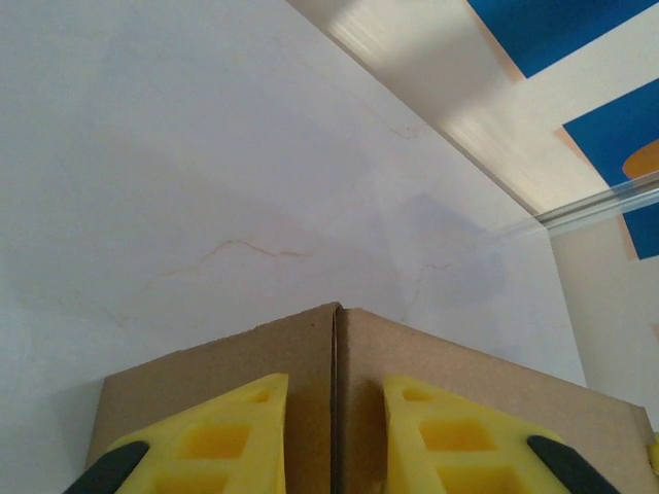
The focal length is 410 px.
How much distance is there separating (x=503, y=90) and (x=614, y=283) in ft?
1.471

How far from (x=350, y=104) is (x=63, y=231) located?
0.320 m

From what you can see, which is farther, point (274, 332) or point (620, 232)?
point (620, 232)

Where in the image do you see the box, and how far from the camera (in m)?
(453,360), 0.119 m

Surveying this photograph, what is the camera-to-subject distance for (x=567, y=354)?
2.199 feet

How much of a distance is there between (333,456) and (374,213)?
1.107 feet

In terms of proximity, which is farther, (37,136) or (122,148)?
(122,148)

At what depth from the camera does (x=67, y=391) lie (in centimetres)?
18.3

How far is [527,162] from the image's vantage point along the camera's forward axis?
685mm

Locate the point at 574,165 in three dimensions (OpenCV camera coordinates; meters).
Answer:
(0.423, -0.141, 0.696)

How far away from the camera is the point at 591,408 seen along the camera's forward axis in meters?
0.190

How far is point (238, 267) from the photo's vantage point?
271 mm

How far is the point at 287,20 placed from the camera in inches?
16.12

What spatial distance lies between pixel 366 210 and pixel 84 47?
0.255 meters

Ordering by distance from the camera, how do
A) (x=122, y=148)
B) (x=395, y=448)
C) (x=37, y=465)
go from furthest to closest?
(x=122, y=148)
(x=37, y=465)
(x=395, y=448)

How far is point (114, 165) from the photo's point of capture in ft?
0.766

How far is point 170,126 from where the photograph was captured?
270 mm

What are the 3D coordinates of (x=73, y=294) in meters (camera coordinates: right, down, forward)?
(-0.126, 0.024, 0.197)
